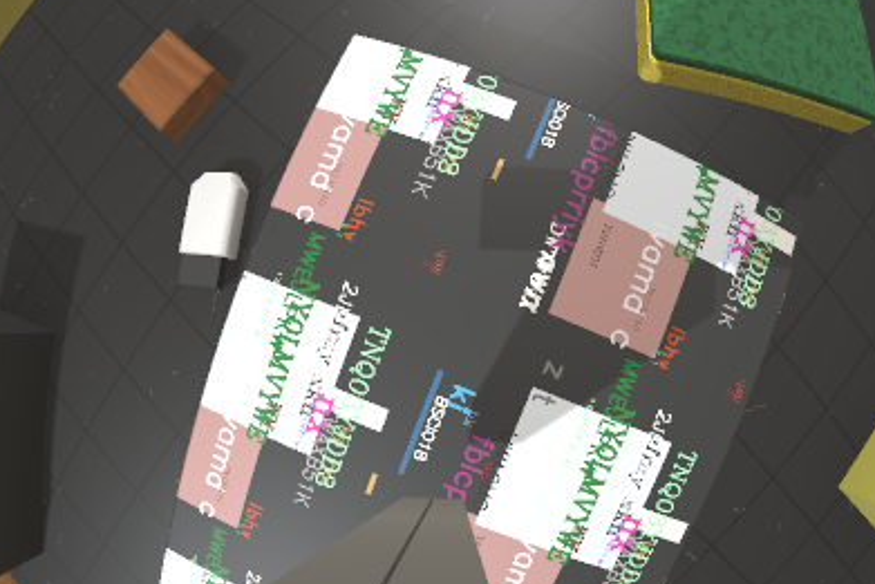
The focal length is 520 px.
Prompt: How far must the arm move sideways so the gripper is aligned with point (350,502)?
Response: left by 3 cm

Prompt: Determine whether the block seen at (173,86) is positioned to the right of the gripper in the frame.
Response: no

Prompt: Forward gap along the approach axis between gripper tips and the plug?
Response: 7 cm

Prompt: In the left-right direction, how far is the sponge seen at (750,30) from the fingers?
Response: right by 12 cm

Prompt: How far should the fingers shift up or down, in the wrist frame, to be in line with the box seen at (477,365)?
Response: up by 3 cm

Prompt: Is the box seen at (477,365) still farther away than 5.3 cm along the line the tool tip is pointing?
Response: no

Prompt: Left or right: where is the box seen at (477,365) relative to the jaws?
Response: right

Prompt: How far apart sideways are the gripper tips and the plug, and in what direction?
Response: left by 9 cm

